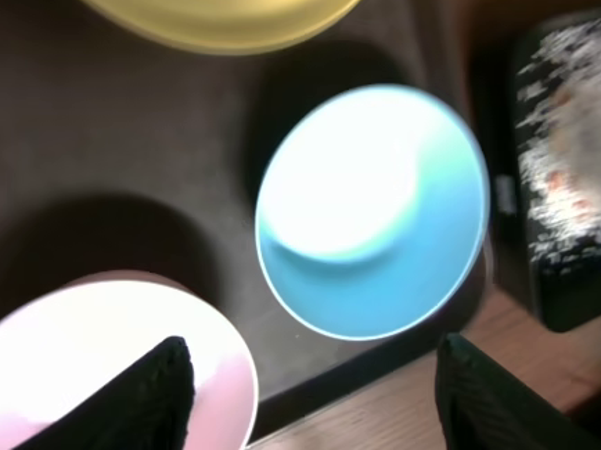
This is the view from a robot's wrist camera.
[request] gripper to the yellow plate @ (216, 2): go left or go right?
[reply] It's left for the yellow plate @ (216, 2).
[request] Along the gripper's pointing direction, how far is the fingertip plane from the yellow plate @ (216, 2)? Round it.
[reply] Something like 16 cm.
